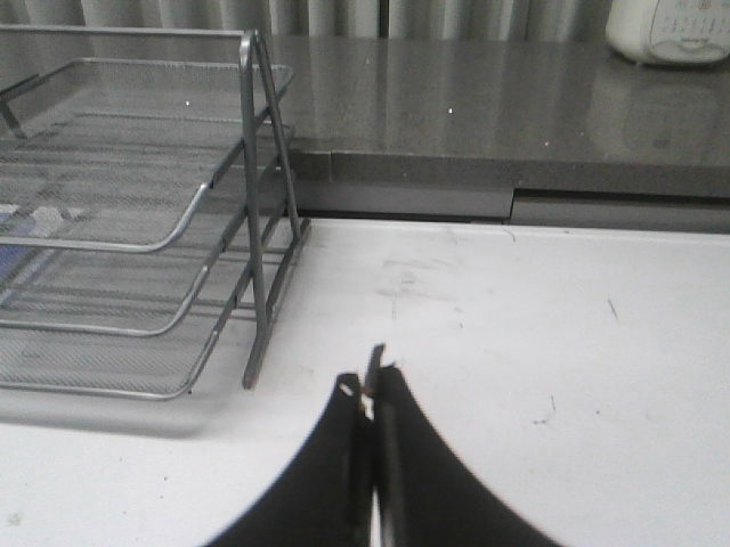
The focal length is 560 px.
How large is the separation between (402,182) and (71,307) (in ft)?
1.270

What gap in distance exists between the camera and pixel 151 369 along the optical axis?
1.626 feet

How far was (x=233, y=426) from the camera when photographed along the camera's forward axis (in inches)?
17.72

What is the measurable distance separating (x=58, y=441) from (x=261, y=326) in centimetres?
18.1

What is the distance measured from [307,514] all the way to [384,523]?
1.8cm

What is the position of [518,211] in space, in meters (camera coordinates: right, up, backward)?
(0.197, 0.062, -0.708)

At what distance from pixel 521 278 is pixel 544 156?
0.153 metres

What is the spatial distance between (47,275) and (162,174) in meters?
0.225

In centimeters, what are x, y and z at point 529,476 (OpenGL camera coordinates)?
(12.3, -15.8, -41.4)

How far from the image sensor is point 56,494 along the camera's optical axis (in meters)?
0.400

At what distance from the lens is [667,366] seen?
20.09 inches

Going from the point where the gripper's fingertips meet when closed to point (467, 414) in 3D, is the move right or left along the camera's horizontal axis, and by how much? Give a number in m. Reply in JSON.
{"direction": "right", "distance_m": 0.084}

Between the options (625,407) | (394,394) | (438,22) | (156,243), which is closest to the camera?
(394,394)

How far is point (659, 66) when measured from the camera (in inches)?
39.27

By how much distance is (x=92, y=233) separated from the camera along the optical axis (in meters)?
0.396

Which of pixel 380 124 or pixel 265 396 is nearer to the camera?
pixel 265 396

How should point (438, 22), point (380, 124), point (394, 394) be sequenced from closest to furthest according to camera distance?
point (394, 394)
point (380, 124)
point (438, 22)

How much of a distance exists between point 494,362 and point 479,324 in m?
0.055

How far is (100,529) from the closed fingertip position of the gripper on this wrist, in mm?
349

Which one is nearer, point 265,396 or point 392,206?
point 265,396

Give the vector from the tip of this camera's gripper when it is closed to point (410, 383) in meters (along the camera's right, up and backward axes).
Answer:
(0.039, -0.075, -0.374)

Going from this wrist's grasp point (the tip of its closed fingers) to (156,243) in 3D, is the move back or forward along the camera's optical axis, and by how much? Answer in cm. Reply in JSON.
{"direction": "forward", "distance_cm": 26.5}

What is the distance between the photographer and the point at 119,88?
25.86 inches

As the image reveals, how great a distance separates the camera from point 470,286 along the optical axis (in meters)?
0.607

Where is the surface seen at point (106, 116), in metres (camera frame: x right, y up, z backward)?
(-0.266, 0.150, -0.591)

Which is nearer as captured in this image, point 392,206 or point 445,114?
point 392,206

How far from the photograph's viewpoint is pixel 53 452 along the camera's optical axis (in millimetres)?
428
